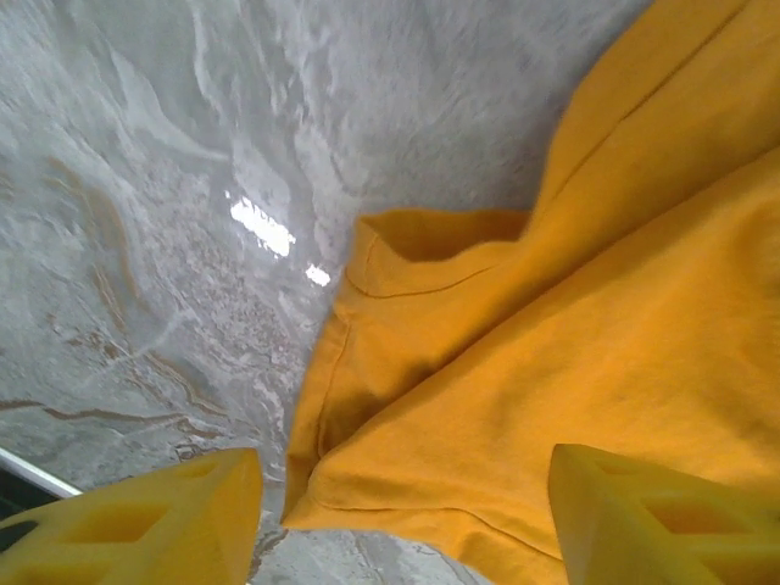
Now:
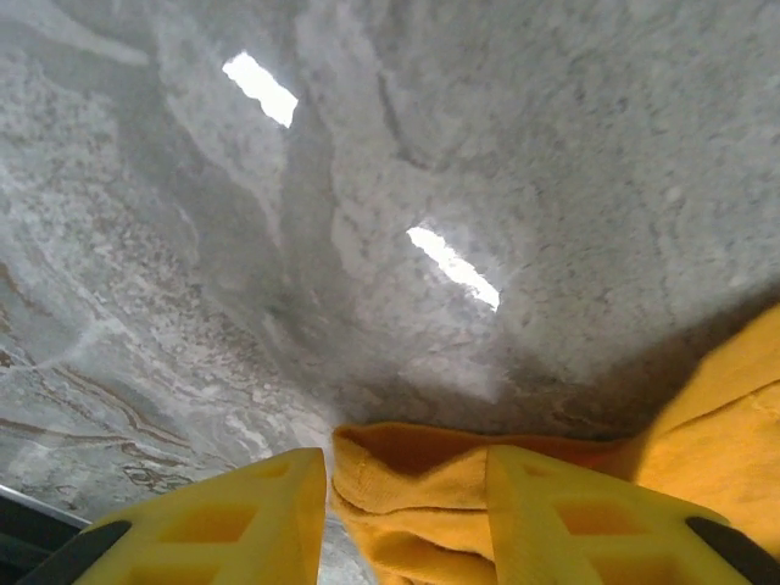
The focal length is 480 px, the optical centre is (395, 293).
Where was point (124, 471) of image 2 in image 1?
[176, 450]
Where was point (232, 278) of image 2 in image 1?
[261, 270]
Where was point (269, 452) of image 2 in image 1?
[282, 410]
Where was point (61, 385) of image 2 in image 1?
[145, 370]
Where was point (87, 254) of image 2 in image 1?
[181, 264]
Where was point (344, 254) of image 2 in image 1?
[321, 246]
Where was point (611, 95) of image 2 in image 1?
[429, 153]
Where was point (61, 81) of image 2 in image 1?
[186, 171]
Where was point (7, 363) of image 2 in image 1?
[114, 356]
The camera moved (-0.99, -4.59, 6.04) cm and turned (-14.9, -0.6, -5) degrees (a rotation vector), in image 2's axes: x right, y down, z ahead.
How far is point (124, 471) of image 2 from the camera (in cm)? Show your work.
Match in image 1: (176, 450)
Lens distortion: small
Without the rotation = (176, 450) rotated by (14.9, 0.6, 5) degrees = (184, 301)
Disparity in y = 301 - 471 = -170 px
Pixels from centre = 301 - 293 = 8 px
Depth = (focal length * move down - pixels from centre * move ahead) / disparity = (480 * (-4.59) - 8 * 6.04) / (-170) = (-2203.2 - 48.32) / (-170) = -2251.52 / (-170) = 13.2 cm
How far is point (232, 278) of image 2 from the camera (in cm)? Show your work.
Match in image 1: (261, 270)
Lens distortion: small
Without the rotation = (261, 270) rotated by (14.9, 0.6, 5) degrees = (268, 128)
Disparity in y = 128 - 278 = -150 px
Pixels from centre = 128 - 293 = -165 px
Depth = (focal length * move down - pixels from centre * move ahead) / disparity = (480 * (-4.59) - (-165) * 6.04) / (-150) = (-2203.2 - (-996.6)) / (-150) = -1206.6 / (-150) = 8.0 cm
